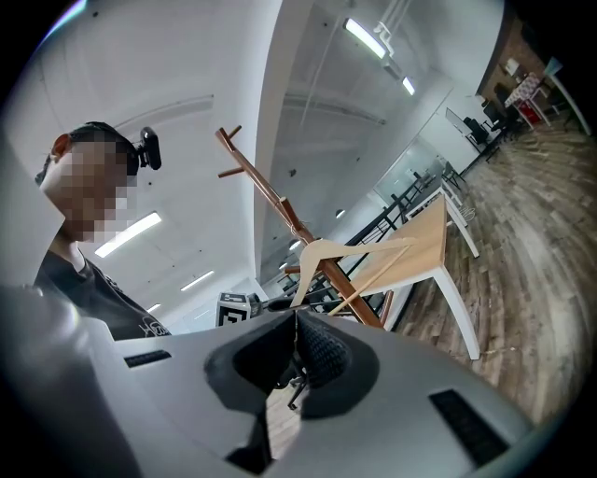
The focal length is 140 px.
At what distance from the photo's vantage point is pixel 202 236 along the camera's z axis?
3.580 metres

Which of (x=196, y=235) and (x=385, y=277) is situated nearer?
(x=385, y=277)

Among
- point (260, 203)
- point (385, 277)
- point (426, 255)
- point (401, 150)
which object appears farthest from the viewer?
point (401, 150)

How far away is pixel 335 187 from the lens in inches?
198.84

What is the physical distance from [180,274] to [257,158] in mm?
5105

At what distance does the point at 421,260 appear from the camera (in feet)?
1.818

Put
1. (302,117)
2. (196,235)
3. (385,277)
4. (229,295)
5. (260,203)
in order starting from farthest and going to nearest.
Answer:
(196,235)
(302,117)
(260,203)
(385,277)
(229,295)

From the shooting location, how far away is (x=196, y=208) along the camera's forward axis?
276.1 cm

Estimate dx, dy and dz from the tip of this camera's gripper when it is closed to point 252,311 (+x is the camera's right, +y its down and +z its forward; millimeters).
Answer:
(-84, 89, 146)

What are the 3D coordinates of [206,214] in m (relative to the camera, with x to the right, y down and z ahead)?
(-2.268, -0.616, 3.089)

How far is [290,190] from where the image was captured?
3.866 m

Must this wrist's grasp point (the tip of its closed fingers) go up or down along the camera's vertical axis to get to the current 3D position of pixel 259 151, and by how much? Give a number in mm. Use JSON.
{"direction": "up", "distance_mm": 874}

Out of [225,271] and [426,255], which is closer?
[426,255]

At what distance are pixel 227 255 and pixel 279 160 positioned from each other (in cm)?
408.0

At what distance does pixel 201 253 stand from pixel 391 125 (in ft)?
26.895

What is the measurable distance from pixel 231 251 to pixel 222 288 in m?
1.611

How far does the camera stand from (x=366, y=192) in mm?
7245

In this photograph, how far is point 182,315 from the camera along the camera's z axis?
169.36 inches

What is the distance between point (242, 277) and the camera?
5512 mm

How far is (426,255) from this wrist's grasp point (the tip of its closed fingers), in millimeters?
755

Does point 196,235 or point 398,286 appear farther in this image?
point 196,235

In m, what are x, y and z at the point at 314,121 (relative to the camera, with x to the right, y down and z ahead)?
(0.347, -2.530, 2.513)

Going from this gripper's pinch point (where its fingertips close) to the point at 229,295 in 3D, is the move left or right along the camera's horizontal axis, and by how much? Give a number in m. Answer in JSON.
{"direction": "left", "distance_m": 0.143}

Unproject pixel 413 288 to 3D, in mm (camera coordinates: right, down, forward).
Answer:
(1414, 612, 1398)

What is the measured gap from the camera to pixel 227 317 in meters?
0.223

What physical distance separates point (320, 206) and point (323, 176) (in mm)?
1540

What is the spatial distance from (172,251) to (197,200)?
184.5 cm
